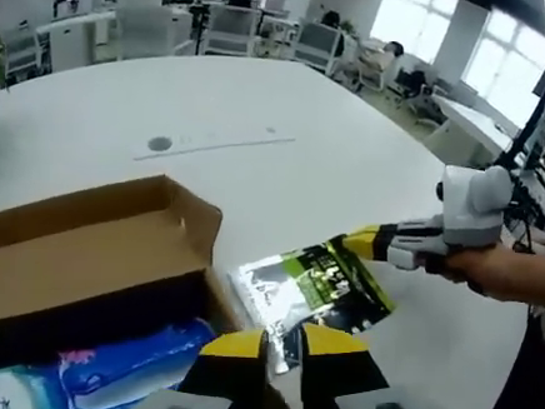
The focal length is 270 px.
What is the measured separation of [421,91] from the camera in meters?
3.578

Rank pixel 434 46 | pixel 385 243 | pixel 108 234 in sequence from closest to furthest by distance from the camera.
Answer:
1. pixel 108 234
2. pixel 385 243
3. pixel 434 46

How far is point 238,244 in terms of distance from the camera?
0.295 meters

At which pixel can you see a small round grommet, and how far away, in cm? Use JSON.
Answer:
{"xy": [160, 144], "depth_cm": 39.6}

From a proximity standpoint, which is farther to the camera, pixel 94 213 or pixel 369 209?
pixel 369 209

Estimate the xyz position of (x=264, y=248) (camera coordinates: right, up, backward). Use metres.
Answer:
(-0.009, -0.050, -0.300)

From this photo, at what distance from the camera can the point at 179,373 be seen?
13.7 centimetres

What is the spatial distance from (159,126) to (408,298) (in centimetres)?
47.6

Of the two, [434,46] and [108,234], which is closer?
[108,234]

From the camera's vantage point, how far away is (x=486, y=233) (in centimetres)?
17.7

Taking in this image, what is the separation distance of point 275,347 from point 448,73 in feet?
16.821

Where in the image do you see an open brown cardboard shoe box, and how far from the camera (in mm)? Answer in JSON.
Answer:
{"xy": [78, 250], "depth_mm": 192}

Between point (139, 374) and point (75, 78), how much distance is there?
0.818 meters

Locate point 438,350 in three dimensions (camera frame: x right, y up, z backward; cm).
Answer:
(19.9, -17.5, -23.7)

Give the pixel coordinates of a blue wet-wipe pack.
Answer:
(53, 404)

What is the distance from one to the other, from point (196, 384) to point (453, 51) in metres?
5.340

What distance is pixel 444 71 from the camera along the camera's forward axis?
354.0 centimetres

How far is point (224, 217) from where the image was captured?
0.320 metres

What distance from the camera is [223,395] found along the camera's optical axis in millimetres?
60

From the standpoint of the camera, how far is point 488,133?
151.4 cm
